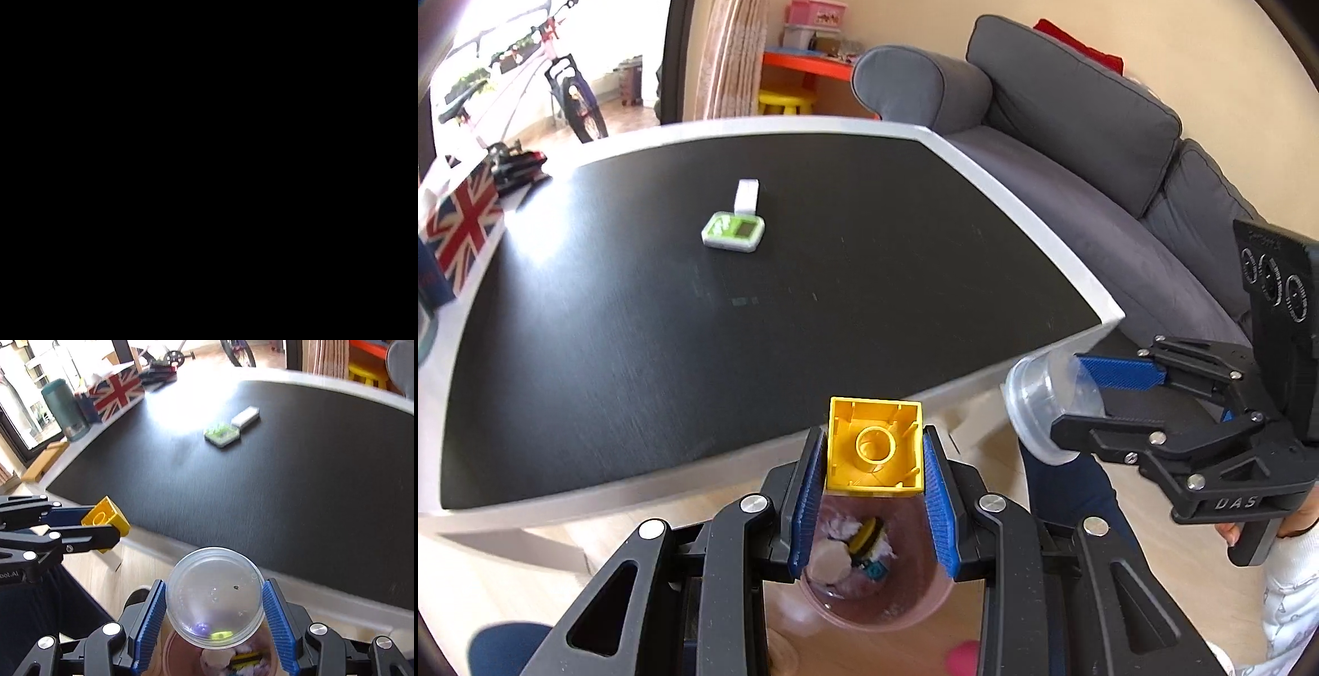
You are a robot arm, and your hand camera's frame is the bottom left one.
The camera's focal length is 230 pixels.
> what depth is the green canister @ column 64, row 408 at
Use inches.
16.4 in
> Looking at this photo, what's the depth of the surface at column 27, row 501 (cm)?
16.7 cm
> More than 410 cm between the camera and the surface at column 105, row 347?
No
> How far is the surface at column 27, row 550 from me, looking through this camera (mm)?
108 mm
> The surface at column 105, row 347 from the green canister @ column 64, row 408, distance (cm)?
278.8 cm
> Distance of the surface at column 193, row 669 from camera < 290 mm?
No
